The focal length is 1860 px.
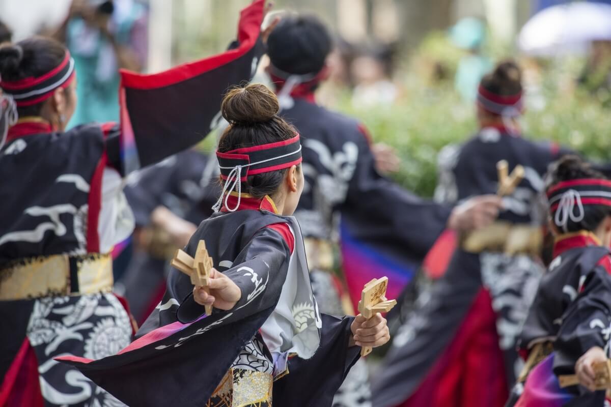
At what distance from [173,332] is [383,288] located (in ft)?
1.82

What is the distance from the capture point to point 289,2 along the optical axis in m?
33.5

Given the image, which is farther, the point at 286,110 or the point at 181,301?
the point at 286,110

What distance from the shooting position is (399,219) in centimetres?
867

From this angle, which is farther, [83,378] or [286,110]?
[286,110]

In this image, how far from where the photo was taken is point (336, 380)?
5.29 metres

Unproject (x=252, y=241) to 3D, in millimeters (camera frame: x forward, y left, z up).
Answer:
(4766, 135, -97)

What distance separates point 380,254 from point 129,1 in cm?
777

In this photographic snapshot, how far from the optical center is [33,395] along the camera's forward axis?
6.19 meters

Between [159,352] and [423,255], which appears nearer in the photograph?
[159,352]

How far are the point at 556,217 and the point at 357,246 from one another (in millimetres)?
2381

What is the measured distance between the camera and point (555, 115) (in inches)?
479

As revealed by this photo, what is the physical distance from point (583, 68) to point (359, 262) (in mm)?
5553

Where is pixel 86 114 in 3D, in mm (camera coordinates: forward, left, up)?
(13633, 1603, 650)

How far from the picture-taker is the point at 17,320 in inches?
243

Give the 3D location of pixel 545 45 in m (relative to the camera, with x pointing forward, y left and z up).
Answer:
(18.47, -2.38, 1.57)

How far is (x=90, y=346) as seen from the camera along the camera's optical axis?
20.2ft

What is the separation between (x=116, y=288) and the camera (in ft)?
43.2

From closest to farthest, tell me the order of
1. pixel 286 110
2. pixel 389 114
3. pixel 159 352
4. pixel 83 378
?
pixel 159 352, pixel 83 378, pixel 286 110, pixel 389 114

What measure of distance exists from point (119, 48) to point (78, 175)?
8703mm

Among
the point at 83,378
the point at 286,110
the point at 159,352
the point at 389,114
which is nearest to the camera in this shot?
the point at 159,352

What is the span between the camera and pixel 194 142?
262 inches

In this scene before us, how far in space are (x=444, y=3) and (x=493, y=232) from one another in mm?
16329
